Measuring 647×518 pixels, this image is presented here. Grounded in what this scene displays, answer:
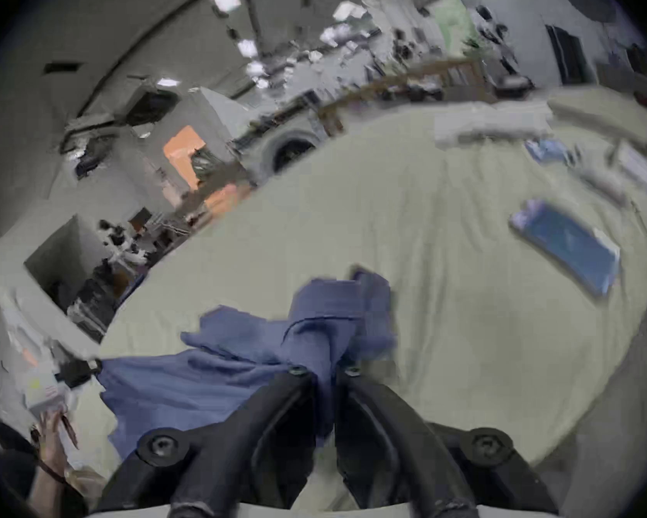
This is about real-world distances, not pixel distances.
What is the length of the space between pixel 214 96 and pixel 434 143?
7.519 m

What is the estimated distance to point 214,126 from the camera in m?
4.928

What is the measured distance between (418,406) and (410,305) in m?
0.108

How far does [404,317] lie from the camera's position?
0.729 ft

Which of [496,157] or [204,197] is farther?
[204,197]

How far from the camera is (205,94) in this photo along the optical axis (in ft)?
14.465

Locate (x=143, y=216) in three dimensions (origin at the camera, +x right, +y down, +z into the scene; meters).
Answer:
(-4.600, -1.092, 4.332)

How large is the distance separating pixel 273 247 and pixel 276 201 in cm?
27.1

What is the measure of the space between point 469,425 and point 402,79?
1874mm

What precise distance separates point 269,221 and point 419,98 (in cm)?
412.0

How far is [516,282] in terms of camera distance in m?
0.171

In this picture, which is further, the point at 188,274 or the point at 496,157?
the point at 188,274

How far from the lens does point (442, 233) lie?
10.48 inches

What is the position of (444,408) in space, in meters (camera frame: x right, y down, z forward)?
(0.104, 0.127, 0.141)

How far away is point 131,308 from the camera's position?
781 mm

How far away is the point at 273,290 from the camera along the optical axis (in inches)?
14.54

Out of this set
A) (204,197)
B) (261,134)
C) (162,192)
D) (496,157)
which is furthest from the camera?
(162,192)

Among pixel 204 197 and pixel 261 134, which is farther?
pixel 204 197

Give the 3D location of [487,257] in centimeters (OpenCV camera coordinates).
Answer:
(18.9, -0.2, 20.8)

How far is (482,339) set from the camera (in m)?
0.161

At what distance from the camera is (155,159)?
4869 mm

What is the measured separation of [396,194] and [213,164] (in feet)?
5.493

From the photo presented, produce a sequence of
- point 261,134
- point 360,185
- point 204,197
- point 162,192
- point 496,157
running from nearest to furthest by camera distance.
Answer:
point 496,157 → point 360,185 → point 261,134 → point 204,197 → point 162,192
